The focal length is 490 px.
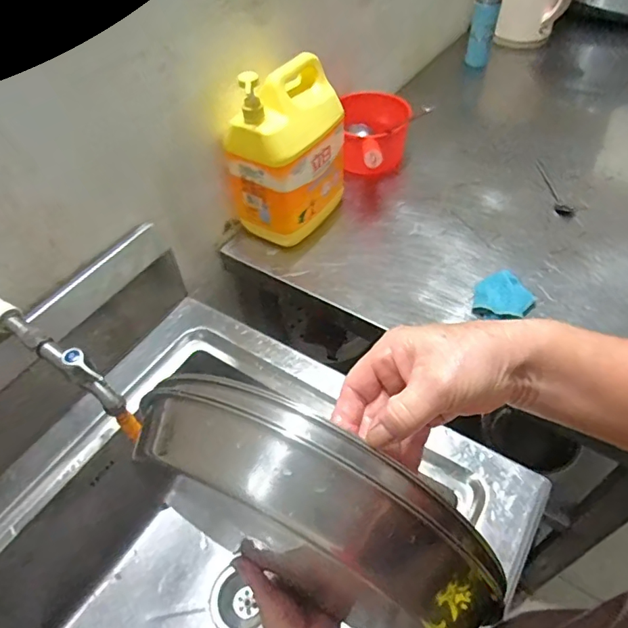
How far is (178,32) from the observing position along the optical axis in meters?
0.750

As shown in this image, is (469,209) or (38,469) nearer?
(38,469)

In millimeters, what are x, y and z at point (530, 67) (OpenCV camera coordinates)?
(580, -661, 1311)

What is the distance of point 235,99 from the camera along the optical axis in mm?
802

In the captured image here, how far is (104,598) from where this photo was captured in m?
0.786

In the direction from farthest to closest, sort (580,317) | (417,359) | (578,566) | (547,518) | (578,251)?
1. (578,566)
2. (547,518)
3. (578,251)
4. (580,317)
5. (417,359)

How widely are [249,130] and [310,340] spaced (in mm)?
525

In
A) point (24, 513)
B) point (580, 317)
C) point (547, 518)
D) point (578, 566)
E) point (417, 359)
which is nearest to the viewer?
point (417, 359)

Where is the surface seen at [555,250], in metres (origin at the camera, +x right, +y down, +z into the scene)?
(0.419, -0.110, 0.849)

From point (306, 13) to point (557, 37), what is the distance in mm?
1061

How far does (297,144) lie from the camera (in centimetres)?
77.7

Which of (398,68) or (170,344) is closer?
(170,344)

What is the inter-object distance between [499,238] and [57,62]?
72.1 centimetres

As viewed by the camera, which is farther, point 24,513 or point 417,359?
point 24,513

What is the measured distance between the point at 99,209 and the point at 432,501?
0.588 meters

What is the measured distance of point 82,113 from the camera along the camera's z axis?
2.081 feet

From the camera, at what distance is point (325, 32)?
3.108 ft

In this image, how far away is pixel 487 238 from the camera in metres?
0.880

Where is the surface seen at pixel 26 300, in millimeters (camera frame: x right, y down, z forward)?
(-372, -17, 633)

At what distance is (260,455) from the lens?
31.6cm

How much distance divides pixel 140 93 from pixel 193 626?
0.799 m

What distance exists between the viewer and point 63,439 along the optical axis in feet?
2.293

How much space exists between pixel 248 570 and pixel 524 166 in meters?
0.897
